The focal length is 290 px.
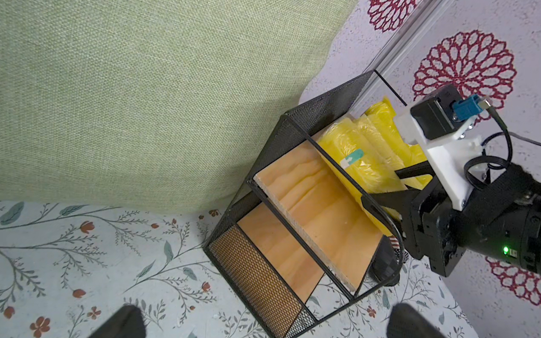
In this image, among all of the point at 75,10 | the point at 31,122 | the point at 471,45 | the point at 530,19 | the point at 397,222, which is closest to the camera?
the point at 75,10

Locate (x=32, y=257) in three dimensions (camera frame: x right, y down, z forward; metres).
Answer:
(-0.256, 0.088, 0.313)

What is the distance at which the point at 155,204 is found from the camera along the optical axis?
35.2 cm

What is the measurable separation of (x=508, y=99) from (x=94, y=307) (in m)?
0.790

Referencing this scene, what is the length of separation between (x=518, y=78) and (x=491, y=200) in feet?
1.662

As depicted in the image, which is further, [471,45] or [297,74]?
[471,45]

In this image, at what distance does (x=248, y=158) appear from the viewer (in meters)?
0.358

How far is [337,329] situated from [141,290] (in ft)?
0.951

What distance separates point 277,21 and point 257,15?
24 mm

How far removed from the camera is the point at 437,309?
1.939 feet

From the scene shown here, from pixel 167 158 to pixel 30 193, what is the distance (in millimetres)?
143

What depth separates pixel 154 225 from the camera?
1.309ft

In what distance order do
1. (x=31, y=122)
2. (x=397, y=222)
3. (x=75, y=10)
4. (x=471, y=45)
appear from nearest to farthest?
(x=75, y=10)
(x=31, y=122)
(x=397, y=222)
(x=471, y=45)

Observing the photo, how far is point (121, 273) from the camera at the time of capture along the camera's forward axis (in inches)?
13.62

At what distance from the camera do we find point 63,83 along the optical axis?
0.726 feet

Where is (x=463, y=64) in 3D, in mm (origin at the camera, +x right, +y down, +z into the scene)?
(446, -228, 648)

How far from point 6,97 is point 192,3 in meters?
0.161

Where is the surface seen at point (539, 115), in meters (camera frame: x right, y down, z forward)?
(0.529, -0.099, 0.553)

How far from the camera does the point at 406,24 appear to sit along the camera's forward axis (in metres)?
0.685

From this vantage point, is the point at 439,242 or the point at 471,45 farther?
the point at 471,45

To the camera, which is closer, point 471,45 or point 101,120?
point 101,120

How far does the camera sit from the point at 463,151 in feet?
0.766

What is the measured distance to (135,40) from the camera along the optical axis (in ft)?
0.707
